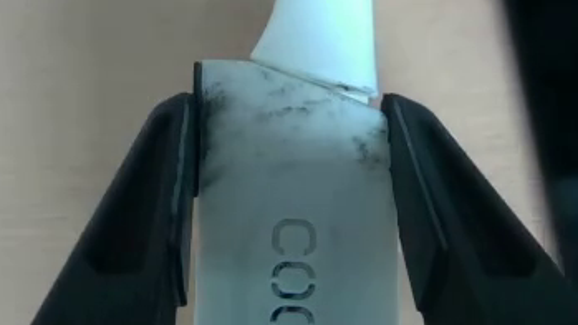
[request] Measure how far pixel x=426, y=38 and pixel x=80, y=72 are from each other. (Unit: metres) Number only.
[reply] 0.145
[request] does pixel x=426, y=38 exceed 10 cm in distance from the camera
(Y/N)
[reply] Y
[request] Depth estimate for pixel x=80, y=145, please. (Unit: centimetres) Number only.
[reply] 21.0
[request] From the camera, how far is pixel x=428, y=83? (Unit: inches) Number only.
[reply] 8.7
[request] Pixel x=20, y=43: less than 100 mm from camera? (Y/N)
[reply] N
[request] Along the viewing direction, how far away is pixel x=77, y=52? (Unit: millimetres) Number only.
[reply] 222
